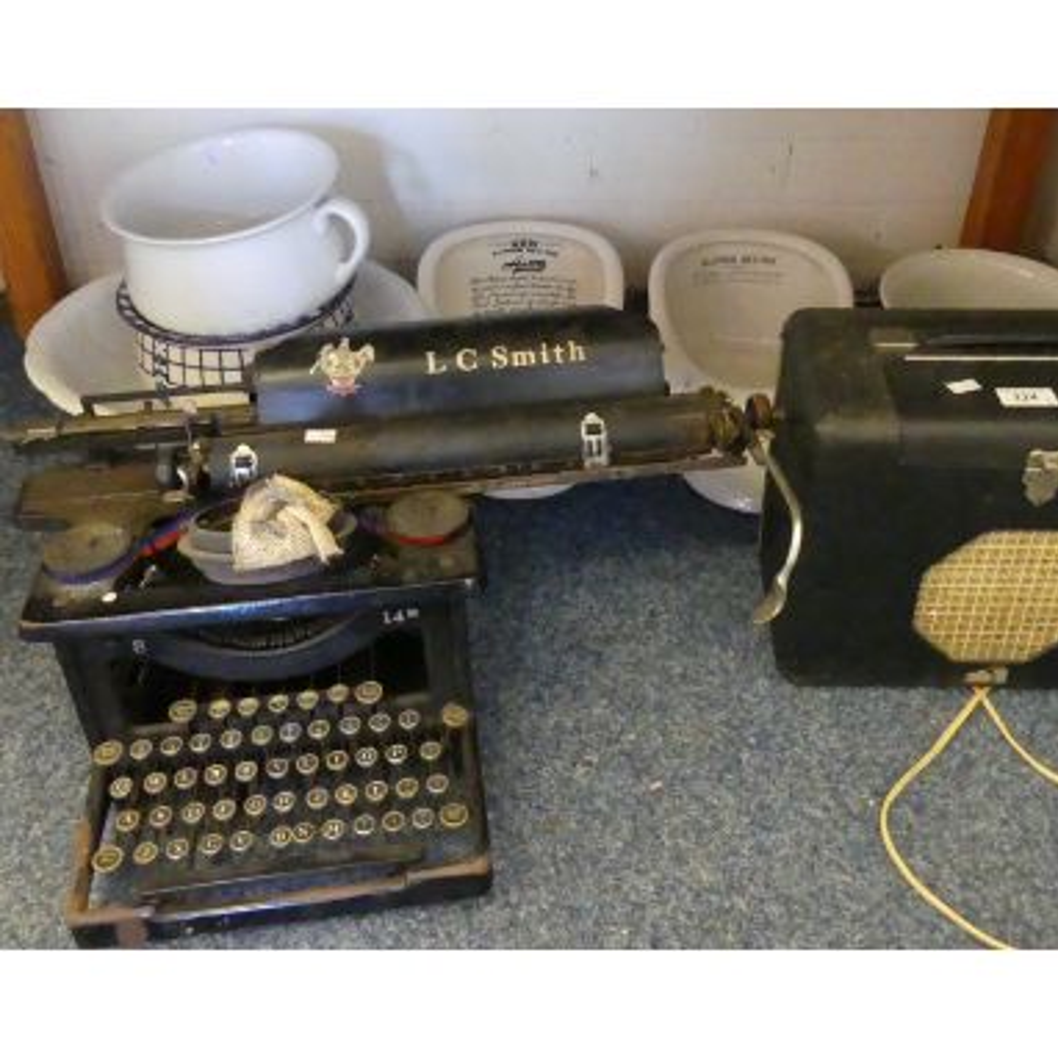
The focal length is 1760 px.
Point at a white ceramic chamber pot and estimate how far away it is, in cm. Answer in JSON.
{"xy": [236, 231], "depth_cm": 160.3}
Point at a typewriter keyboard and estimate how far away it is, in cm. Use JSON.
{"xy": [286, 790], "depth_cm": 132.1}
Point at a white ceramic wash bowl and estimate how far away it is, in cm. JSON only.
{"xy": [109, 342], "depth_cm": 166.8}
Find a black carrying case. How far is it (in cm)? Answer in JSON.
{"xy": [1012, 477], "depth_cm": 135.5}
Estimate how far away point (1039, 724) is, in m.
1.484
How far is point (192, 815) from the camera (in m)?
1.297
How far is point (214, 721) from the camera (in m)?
1.337
